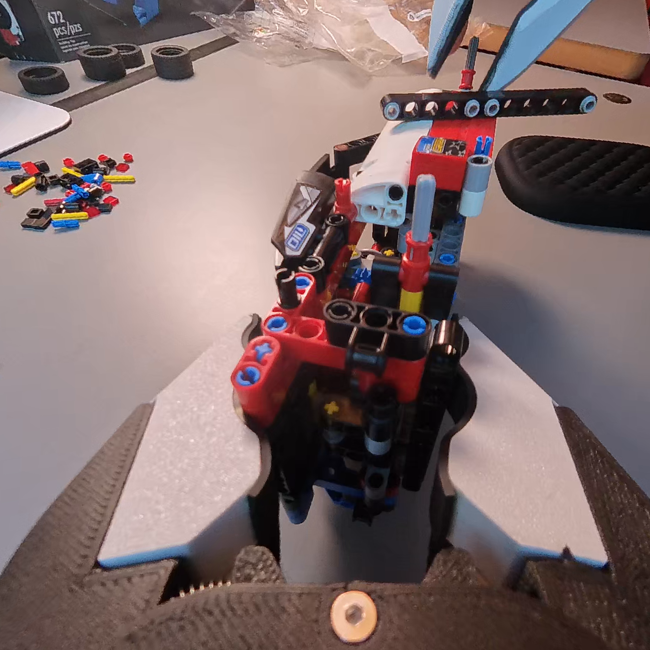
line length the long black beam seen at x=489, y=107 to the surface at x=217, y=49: 558 mm
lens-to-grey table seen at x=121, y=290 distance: 258 mm
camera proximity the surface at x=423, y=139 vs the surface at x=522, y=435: the surface at x=522, y=435
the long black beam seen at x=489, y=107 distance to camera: 149 mm
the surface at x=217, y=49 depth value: 577 mm
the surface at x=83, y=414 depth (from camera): 200 mm
